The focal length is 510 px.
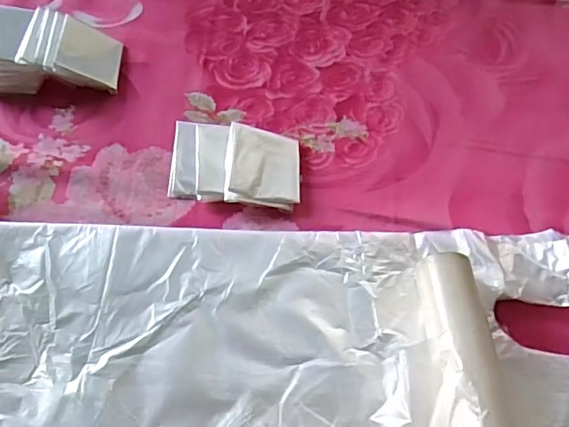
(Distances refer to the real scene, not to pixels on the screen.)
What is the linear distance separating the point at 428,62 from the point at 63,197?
400 millimetres

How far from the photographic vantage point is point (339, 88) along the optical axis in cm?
53.4

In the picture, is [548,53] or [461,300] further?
[548,53]

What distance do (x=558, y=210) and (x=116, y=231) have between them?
1.203 ft

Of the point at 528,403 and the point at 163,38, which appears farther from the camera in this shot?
the point at 163,38

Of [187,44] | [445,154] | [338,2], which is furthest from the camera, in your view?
[338,2]

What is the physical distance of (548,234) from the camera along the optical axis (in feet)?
1.36

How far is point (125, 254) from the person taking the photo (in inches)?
15.19

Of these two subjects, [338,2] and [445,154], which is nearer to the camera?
[445,154]

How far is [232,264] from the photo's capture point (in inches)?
15.35

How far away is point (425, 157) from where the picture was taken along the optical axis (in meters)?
0.48

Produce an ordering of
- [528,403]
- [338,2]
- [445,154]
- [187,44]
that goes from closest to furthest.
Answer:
[528,403] → [445,154] → [187,44] → [338,2]

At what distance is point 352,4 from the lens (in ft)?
2.05

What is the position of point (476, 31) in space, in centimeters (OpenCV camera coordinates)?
(21.8, -20.8, 60.3)

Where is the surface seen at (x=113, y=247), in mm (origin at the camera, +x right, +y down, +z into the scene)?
(-132, 26, 388)

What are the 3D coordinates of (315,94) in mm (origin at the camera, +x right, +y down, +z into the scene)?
(31, -121, 525)

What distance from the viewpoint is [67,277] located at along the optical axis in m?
0.37

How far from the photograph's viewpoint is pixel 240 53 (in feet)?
1.81

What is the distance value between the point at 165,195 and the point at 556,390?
1.049 feet

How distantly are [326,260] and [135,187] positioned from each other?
175 millimetres

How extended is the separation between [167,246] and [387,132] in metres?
0.24

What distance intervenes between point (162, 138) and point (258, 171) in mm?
105

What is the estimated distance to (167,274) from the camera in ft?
1.25
